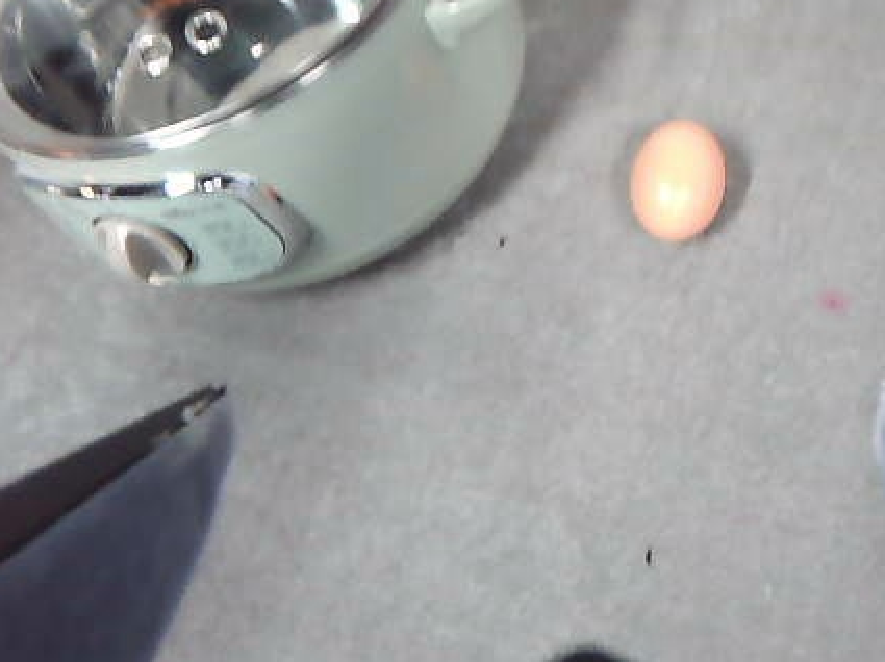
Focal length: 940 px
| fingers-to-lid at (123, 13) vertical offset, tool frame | up: 0.5 centimeters |
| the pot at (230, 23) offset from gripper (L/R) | left: 17.9 centimeters |
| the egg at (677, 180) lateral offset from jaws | right: 4.5 centimeters |
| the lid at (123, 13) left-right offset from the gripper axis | left: 21.7 centimeters |
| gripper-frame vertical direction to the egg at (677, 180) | down |
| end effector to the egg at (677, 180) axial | 27.5 centimeters |
